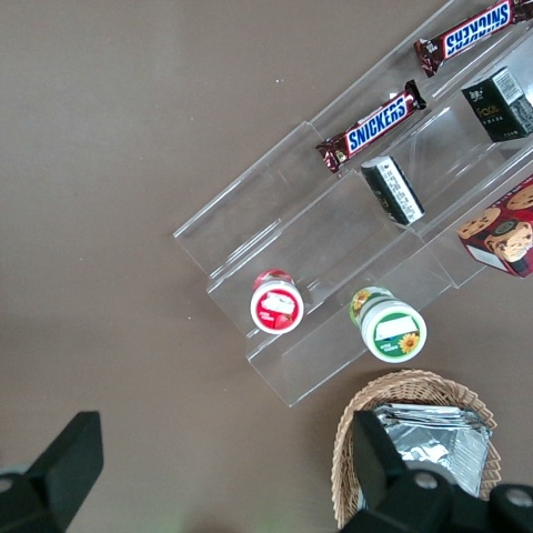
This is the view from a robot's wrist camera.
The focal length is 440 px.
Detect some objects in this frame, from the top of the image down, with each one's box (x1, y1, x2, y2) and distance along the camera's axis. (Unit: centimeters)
- chocolate bar: [316, 80, 426, 172]; 49.9 cm
- chocolate bar: [361, 157, 424, 225]; 42.8 cm
- round wicker basket: [331, 370, 501, 529]; 61.6 cm
- silver foil package: [374, 404, 492, 496]; 58.2 cm

